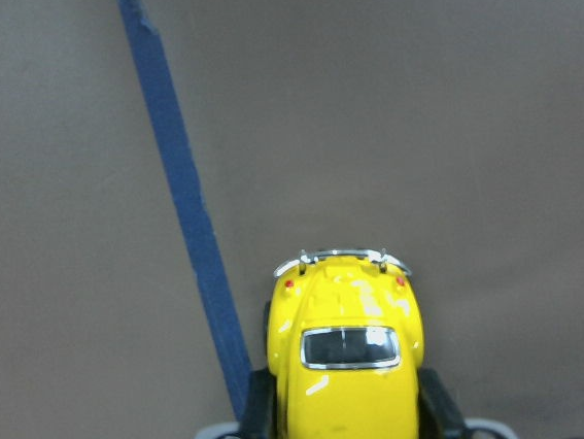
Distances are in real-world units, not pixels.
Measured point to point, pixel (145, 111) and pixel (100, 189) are 2.9 cm apart.
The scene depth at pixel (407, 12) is 15.2 cm.
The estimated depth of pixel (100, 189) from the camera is 15.9 cm.
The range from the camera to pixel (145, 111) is 15.7 cm.
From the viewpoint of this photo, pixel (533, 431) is 16.5 cm away.
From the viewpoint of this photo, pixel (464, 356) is 16.2 cm away.
